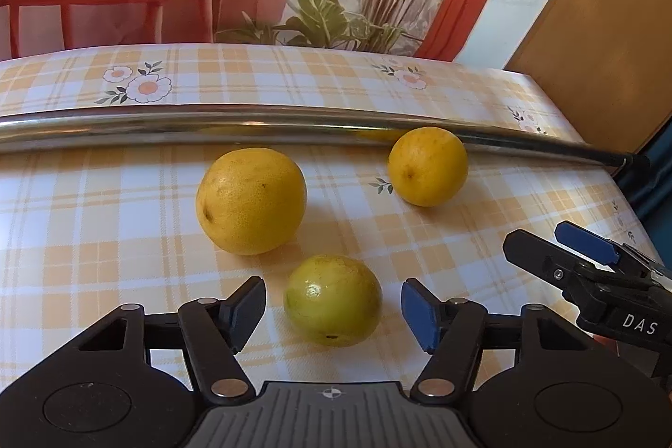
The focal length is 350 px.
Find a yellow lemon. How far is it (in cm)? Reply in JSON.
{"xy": [251, 196], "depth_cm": 15.8}
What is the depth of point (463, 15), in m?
0.606
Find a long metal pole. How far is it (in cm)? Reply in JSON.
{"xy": [157, 124], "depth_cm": 19.9}
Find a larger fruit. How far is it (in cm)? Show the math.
Pixel: (332, 295)
Edge pixels: (284, 296), (381, 304)
Apparent span = sqrt((381 - 284)^2 + (304 - 296)^2) = 97 px
Real span ≈ 4.5 cm
Distance = focal length * real span / apparent span = 350 * 4.5 / 97 = 16.2 cm
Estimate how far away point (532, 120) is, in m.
0.414
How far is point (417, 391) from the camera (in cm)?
6.0
